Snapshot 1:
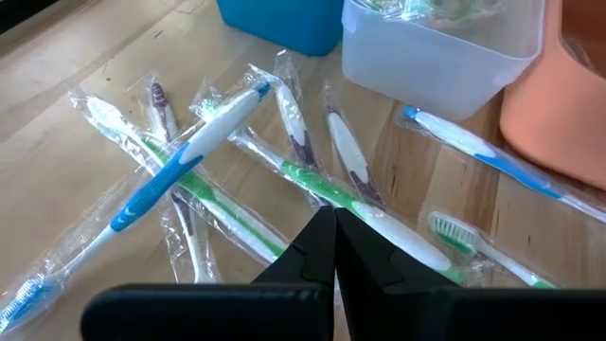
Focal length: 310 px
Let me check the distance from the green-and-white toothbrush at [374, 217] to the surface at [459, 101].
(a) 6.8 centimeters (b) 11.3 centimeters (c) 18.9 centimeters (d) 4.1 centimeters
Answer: b
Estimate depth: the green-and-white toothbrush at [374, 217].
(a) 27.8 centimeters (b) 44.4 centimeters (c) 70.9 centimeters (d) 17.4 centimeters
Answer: d
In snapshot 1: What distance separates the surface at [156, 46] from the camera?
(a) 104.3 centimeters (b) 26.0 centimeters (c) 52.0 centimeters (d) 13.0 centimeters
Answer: b
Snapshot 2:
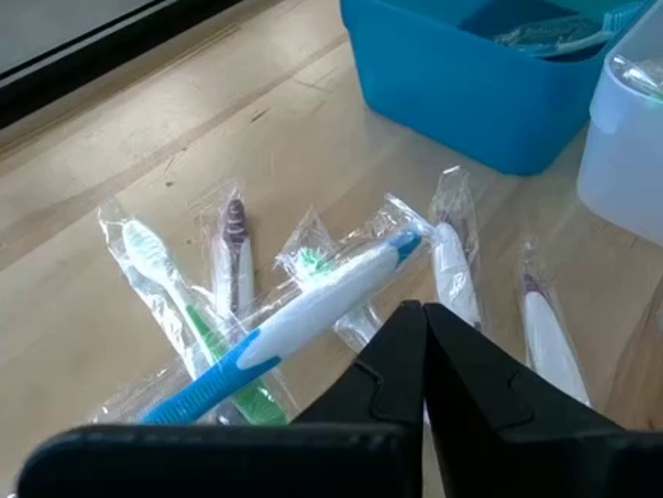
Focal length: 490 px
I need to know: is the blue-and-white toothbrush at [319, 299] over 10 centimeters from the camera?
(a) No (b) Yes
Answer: b
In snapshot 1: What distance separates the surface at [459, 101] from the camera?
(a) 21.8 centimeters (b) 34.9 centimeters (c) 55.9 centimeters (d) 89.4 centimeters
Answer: a
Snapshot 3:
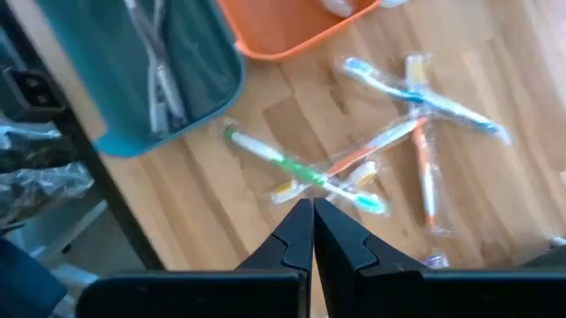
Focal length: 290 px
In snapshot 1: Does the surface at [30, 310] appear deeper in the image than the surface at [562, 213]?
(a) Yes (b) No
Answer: b
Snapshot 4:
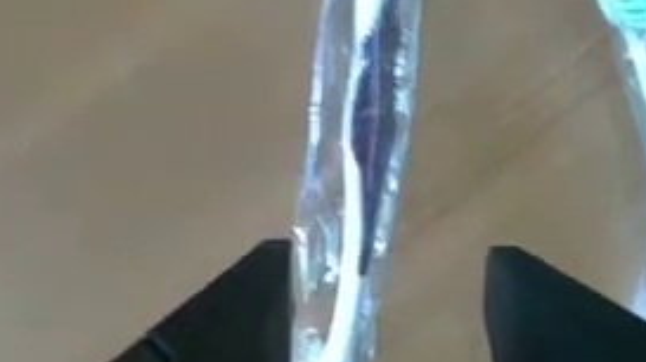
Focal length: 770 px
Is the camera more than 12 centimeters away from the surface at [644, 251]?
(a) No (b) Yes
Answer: b
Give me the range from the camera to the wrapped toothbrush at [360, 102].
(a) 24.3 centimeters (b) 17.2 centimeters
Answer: b
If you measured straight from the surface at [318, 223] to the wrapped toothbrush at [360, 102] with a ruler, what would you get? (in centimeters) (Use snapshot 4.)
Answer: 2.9 centimeters.
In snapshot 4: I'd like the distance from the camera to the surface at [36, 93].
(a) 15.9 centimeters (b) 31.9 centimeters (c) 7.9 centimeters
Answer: a
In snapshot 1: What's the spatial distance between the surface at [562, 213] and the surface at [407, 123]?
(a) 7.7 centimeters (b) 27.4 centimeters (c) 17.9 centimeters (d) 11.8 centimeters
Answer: d
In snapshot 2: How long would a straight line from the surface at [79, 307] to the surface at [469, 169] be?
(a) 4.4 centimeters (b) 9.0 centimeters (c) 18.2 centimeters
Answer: c
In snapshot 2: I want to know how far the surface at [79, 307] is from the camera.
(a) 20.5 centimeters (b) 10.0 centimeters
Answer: a
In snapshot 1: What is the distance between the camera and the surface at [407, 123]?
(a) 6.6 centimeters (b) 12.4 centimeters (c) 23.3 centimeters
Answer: c
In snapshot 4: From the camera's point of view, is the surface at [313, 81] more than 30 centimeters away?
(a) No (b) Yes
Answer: a
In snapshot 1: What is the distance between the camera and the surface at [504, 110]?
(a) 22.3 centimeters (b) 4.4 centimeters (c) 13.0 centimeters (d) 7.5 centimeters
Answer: a
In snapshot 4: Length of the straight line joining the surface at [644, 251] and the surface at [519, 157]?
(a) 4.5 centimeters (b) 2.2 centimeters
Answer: a
